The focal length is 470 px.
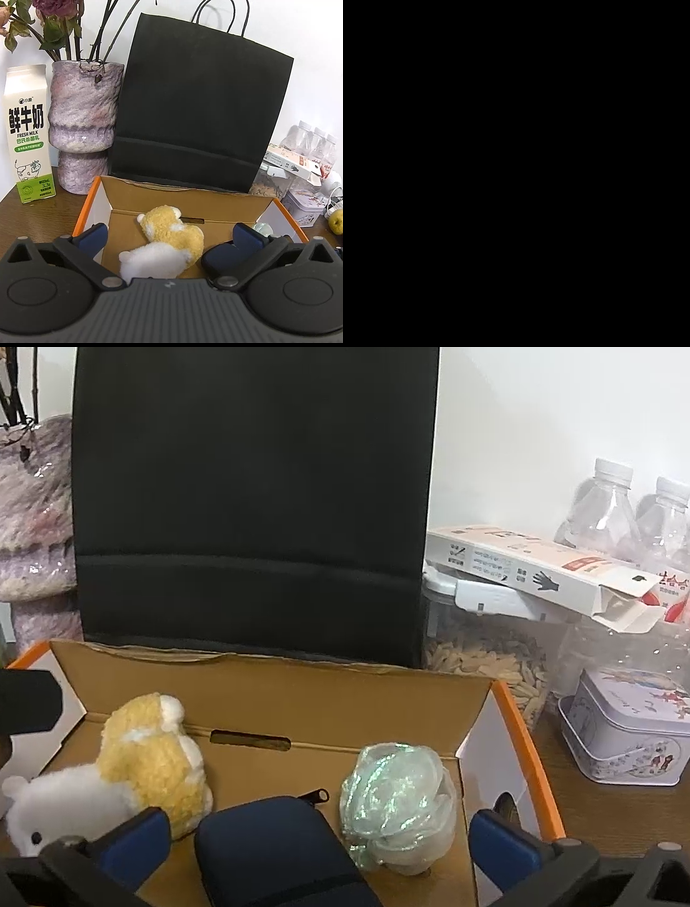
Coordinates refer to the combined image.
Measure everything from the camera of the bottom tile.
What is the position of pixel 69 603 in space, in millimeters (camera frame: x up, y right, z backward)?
(28, -233, -348)

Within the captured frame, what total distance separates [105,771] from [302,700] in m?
0.14

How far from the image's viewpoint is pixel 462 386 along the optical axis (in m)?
0.34

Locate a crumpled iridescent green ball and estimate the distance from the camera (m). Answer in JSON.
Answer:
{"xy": [398, 806], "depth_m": 0.206}

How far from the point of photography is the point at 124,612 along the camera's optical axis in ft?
1.05

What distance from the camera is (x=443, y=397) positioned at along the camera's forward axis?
1.126 ft

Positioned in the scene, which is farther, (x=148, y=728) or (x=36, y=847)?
(x=148, y=728)

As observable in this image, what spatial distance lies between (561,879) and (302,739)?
261 millimetres

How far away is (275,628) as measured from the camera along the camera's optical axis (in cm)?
31.1

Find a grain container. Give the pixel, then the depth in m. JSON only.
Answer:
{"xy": [495, 659], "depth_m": 0.316}

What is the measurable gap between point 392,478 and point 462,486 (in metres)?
0.13

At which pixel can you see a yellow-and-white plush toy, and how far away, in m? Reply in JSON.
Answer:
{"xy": [133, 771], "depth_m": 0.206}

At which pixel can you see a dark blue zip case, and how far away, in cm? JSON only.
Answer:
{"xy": [283, 865], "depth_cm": 19.0}

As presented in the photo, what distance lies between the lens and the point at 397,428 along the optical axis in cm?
24.8

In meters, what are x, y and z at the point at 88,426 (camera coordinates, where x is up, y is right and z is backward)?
(0.151, -0.177, -0.273)

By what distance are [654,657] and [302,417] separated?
34.0 cm

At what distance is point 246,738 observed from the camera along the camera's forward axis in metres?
0.32

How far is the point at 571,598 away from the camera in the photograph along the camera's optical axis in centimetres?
25.2

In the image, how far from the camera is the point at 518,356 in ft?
1.04

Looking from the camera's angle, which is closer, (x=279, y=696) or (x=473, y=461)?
(x=279, y=696)

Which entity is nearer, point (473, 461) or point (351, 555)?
point (351, 555)

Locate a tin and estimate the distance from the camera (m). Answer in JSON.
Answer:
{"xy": [639, 733], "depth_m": 0.280}
